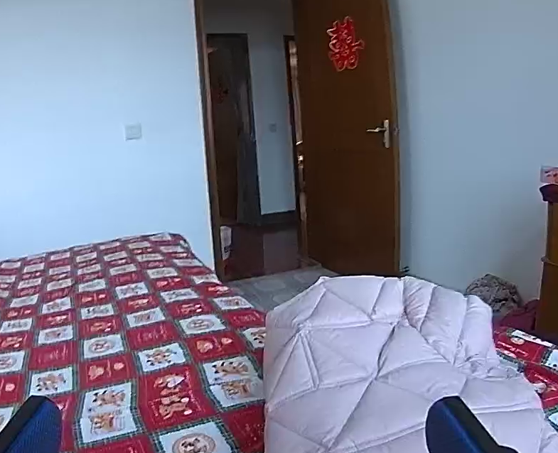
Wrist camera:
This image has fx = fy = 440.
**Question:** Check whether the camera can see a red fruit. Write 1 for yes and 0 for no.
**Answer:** 0

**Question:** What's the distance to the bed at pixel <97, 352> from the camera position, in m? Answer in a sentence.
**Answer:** The range from the camera to the bed at pixel <97, 352> is 0.61 m.

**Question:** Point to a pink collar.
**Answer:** I don't see any pink collar in this image.

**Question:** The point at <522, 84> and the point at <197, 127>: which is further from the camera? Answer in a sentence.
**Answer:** Of the point at <522, 84> and the point at <197, 127>, the camera is farther from the point at <197, 127>.

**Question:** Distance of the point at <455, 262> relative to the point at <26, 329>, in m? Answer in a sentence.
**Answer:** Measured in 3D, the distance from the point at <26, 329> to the point at <455, 262> is 1.73 m.

